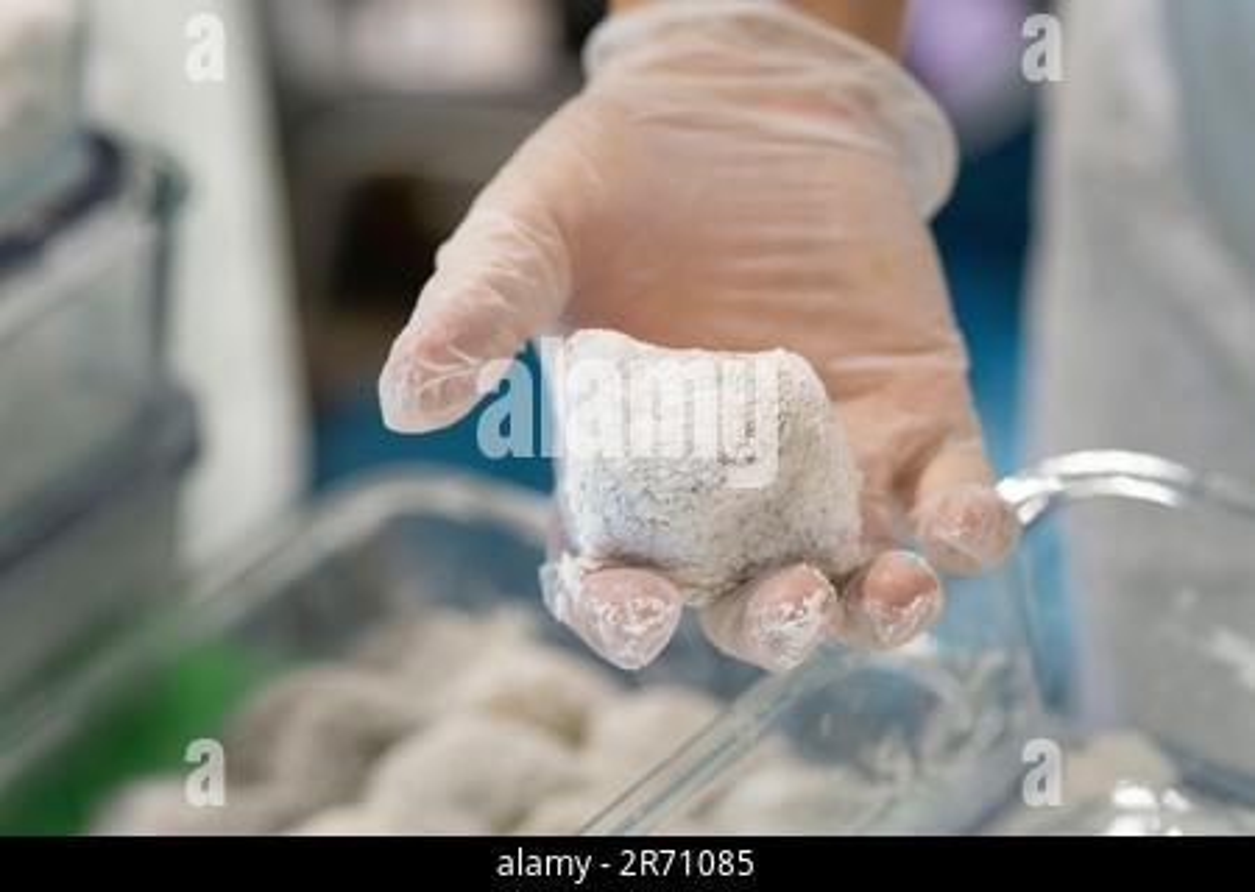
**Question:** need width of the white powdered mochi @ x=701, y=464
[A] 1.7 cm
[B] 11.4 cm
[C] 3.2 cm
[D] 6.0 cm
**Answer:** [D] 6.0 cm

